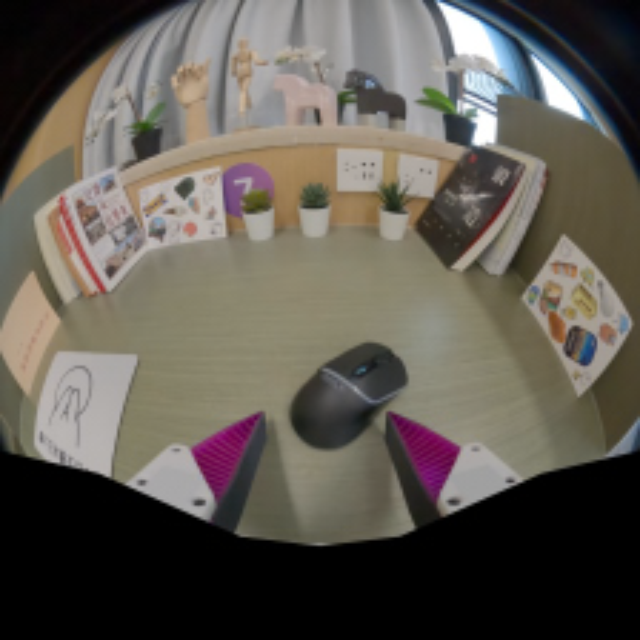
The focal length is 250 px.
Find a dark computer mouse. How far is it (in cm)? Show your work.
Pixel: (344, 395)
Edges: (320, 367), (371, 418)
Size in pixels = √((371 - 320)² + (418 - 367)²) = 72 px
Real size ≈ 5.6 cm
Distance from the camera = focal length × real size / size in pixels = 250 × 5.6 / 72 = 19.4 cm
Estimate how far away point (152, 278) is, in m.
0.36
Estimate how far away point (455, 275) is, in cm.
35.8
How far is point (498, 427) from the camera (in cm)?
17.7
